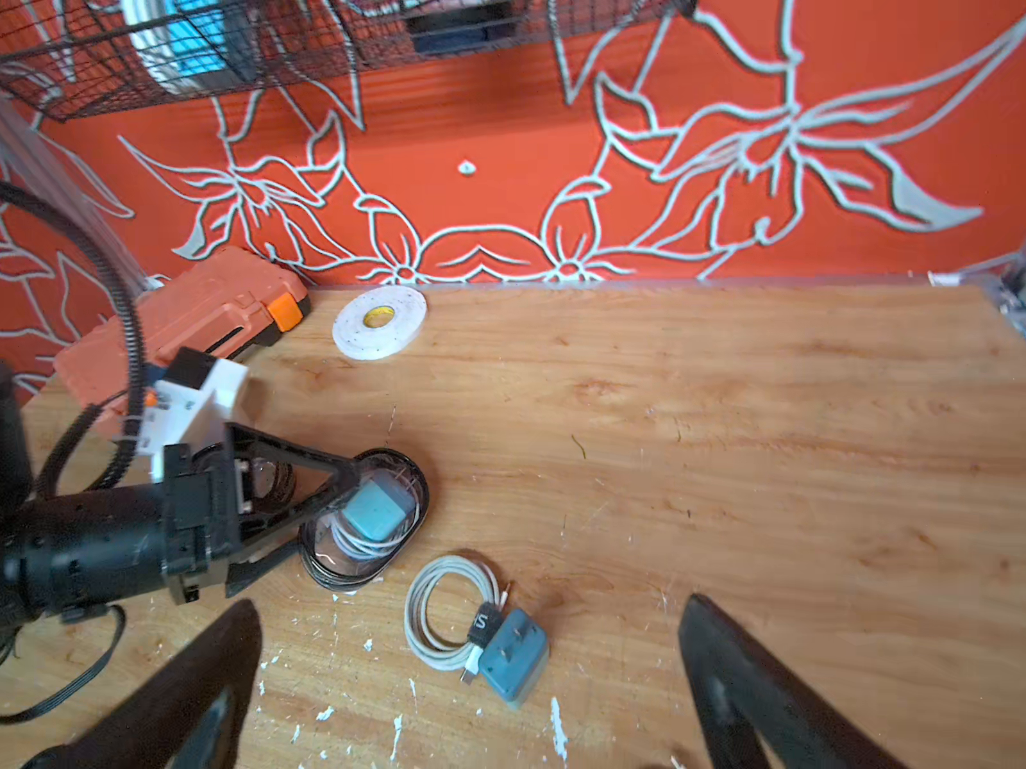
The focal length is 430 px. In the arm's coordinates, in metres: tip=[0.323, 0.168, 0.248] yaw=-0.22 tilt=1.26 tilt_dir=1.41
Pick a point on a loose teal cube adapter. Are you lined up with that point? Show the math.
Loose teal cube adapter: pixel (513, 655)
Where the gripper would land, going straight down: (544, 762)
Gap right in the image ≈ -0.010 m
Gap up in the image ≈ 0.042 m
Image right, in the arm's axes = (cos(yaw), sin(yaw)) = (cos(-0.22), sin(-0.22)) = (0.976, -0.218)
Image up, in the arm's axes = (-sin(yaw), cos(yaw)) = (0.218, 0.976)
Move = gap right × image right + gap up × image up = -0.010 × (0.976, -0.218) + 0.042 × (0.218, 0.976) = (-0.001, 0.043) m
Goal = tip + move = (0.323, 0.168) + (-0.001, 0.043) = (0.322, 0.211) m
Length of the move = √((-0.001)² + 0.043²) = 0.043 m
Lined up (within 0.02 m)? 0.043 ≥ 0.02, so no
